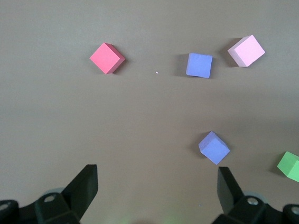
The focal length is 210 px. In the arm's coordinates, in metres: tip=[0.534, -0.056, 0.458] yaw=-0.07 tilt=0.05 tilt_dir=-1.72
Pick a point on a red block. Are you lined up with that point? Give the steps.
Red block: pixel (107, 58)
Where the gripper would land: (167, 98)
Gap right in the image ≈ -0.159 m
Gap up in the image ≈ 0.119 m
Image right, in the arm's axes = (cos(yaw), sin(yaw)) = (cos(-0.07), sin(-0.07)) = (0.998, -0.070)
Image up, in the arm's axes = (-sin(yaw), cos(yaw)) = (0.070, 0.998)
Move = gap right × image right + gap up × image up = -0.159 × (0.998, -0.070) + 0.119 × (0.070, 0.998) = (-0.150, 0.130) m
New position = tip + move = (0.534, -0.056) + (-0.150, 0.130) = (0.384, 0.074) m
Length of the move = √((-0.150)² + 0.130²) = 0.198 m
Lined up (within 0.02 m)? 0.198 ≥ 0.02, so no
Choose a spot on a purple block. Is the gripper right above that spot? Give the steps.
Purple block: pixel (214, 147)
Where the gripper would land: (167, 98)
Gap right in the image ≈ 0.128 m
Gap up in the image ≈ -0.132 m
Image right, in the arm's axes = (cos(yaw), sin(yaw)) = (cos(-0.07), sin(-0.07)) = (0.998, -0.070)
Image up, in the arm's axes = (-sin(yaw), cos(yaw)) = (0.070, 0.998)
Move = gap right × image right + gap up × image up = 0.128 × (0.998, -0.070) + (-0.132) × (0.070, 0.998) = (0.119, -0.141) m
New position = tip + move = (0.534, -0.056) + (0.119, -0.141) = (0.653, -0.197) m
Length of the move = √(0.119² + (-0.141)²) = 0.185 m
Lined up (within 0.02 m)? 0.185 ≥ 0.02, so no
